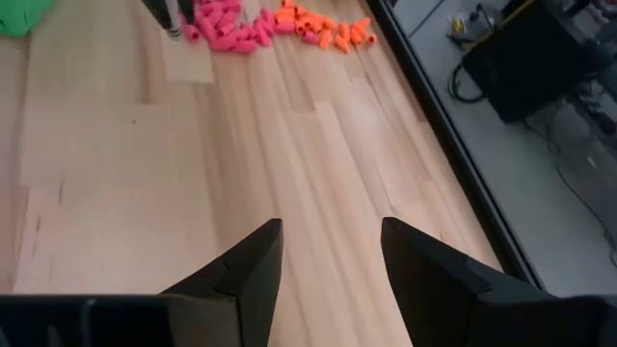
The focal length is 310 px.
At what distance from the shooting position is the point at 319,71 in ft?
1.14

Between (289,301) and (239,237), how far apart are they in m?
0.06

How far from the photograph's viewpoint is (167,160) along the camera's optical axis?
235 millimetres

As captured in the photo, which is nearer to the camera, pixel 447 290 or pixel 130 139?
pixel 447 290

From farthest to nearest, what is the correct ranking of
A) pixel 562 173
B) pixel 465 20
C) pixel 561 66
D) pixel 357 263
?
pixel 465 20 → pixel 562 173 → pixel 561 66 → pixel 357 263

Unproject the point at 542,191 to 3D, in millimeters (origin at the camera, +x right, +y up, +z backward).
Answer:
(1430, -99, -1877)

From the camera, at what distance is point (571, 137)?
2358 millimetres

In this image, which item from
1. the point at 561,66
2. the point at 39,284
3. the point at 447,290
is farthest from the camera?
the point at 561,66

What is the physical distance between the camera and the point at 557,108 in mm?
2481

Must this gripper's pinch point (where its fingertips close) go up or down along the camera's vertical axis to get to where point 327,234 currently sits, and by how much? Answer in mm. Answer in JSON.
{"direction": "down", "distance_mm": 30}

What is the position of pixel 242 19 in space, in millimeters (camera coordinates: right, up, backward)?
(-68, 167, -335)

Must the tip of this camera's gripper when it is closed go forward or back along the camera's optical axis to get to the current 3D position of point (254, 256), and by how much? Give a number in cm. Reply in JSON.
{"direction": "back", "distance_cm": 3.4}

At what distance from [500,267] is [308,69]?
288mm

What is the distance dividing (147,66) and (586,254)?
7.621 feet

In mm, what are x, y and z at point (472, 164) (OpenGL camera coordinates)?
(185, 12, -346)

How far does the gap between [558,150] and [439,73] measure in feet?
3.51

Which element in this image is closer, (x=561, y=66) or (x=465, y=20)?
(x=561, y=66)

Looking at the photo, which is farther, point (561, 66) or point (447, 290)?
point (561, 66)

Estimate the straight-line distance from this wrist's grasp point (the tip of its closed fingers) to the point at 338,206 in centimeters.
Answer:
16.7

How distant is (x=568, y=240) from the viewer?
1739 mm

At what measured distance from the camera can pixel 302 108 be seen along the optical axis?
1.025ft

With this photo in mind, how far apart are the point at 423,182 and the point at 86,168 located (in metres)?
0.30

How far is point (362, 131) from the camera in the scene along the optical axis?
330 millimetres

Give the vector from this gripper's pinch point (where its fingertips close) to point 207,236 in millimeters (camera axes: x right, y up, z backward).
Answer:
(-80, -25, -111)

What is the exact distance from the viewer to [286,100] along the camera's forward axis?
309 millimetres

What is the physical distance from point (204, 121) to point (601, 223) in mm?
2604

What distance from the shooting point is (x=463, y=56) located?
7.208 ft
